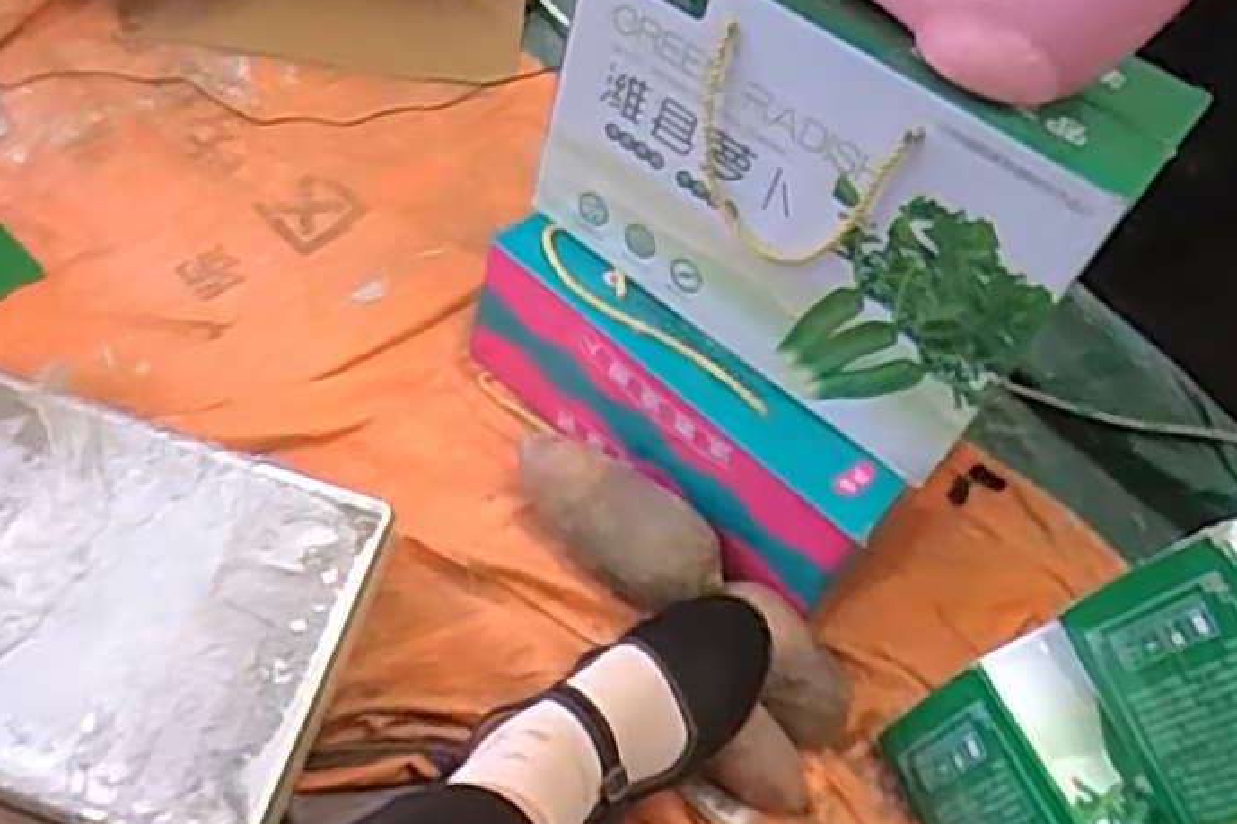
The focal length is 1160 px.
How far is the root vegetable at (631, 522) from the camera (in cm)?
82.1
